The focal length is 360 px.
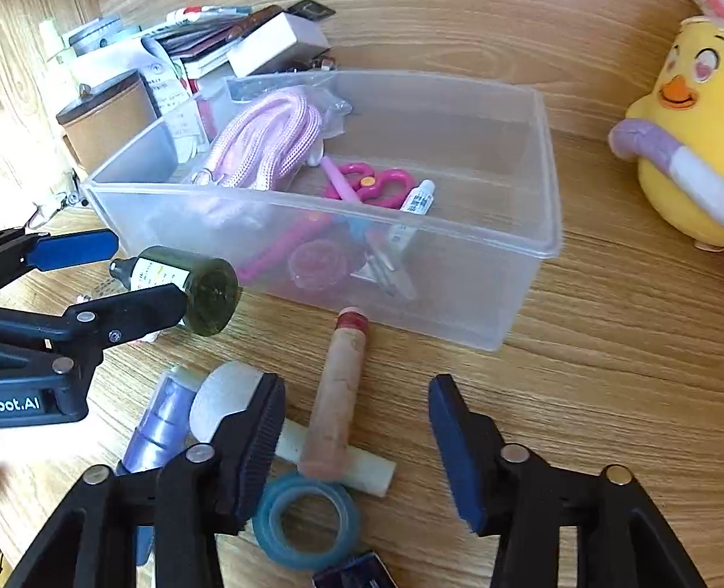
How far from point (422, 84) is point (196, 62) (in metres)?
0.204

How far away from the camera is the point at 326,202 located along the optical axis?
5.02 inches

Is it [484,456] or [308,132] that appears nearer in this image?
[484,456]

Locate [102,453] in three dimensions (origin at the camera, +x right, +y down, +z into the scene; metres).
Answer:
(-0.137, 0.085, 0.143)

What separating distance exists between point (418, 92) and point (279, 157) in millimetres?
105

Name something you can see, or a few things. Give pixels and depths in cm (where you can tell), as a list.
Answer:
- wood-grain desk (627, 328): 16.1 cm
- clear plastic bin (538, 234)

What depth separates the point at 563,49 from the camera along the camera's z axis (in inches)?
9.20

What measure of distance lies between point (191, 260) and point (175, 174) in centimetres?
12.4

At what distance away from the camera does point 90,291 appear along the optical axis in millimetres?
223

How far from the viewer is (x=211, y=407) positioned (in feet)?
0.395

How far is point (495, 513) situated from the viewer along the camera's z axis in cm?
6.3

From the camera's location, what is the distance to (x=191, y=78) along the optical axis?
10.52 inches

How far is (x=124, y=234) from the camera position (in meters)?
0.203

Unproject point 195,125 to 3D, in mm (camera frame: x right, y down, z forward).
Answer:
(-133, -136, 249)

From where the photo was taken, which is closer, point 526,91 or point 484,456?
point 484,456

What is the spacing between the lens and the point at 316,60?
30.0 cm

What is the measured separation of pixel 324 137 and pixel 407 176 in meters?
0.065

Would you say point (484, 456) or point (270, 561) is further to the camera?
point (270, 561)
